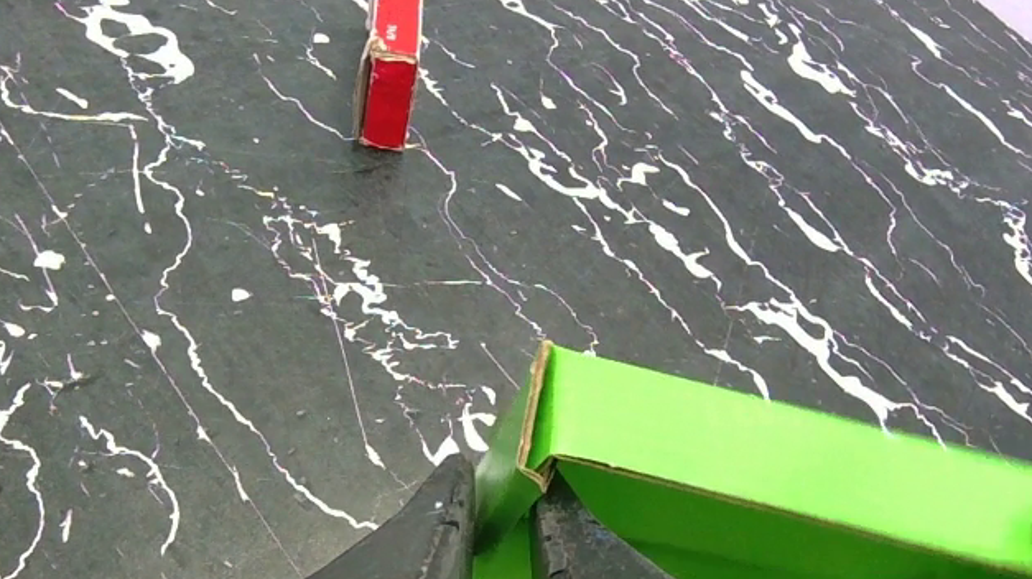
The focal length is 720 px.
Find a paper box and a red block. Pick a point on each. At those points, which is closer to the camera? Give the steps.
Paper box: pixel (815, 469), depth ≈ 11.7 cm
Red block: pixel (389, 74), depth ≈ 22.0 cm
Compare the depths: 11.7 < 22.0
Answer: paper box
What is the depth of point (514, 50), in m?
0.300
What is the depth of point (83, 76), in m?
0.223
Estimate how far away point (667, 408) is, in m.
0.116
